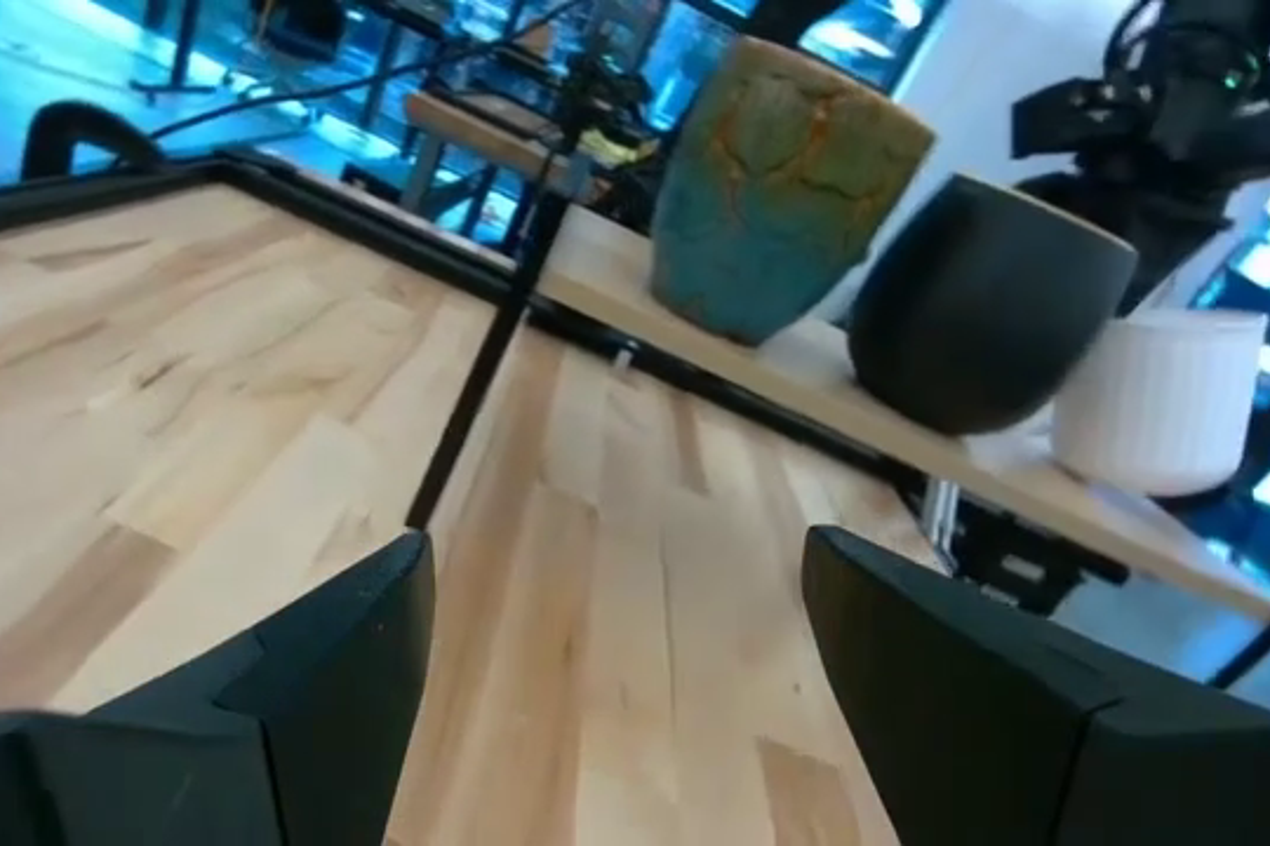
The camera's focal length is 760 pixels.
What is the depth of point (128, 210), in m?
0.58
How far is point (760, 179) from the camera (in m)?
0.31
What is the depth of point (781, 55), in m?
0.30
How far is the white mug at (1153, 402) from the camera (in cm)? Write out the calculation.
Actual size ≈ 8.9 cm
Opposite edges: (1138, 492), (1170, 311)
Size in pixels = √((1170 − 1138)² + (492 − 311)²) = 184 px
Depth = focal length × actual size / size in pixels = 760 × 8.9 / 184 = 36.8 cm
